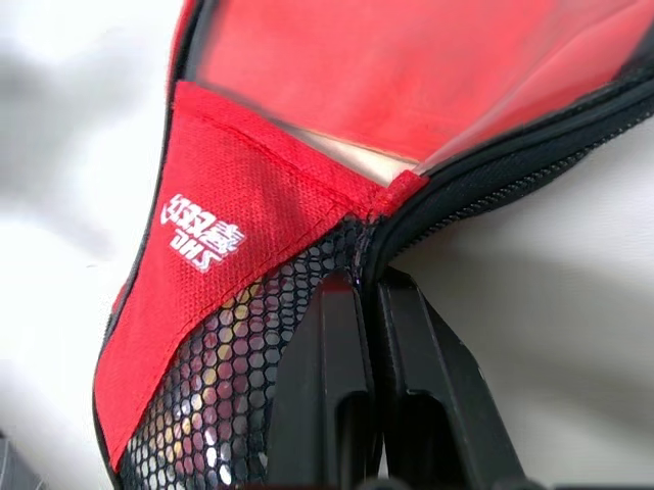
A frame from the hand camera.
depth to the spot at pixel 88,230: 20.4 centimetres.
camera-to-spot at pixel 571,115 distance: 7.4 centimetres.
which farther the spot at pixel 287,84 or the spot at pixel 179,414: The spot at pixel 287,84.
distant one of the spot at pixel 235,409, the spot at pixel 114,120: The spot at pixel 114,120.
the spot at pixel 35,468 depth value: 18.9 centimetres.
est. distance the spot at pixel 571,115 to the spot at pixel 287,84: 8.5 centimetres.
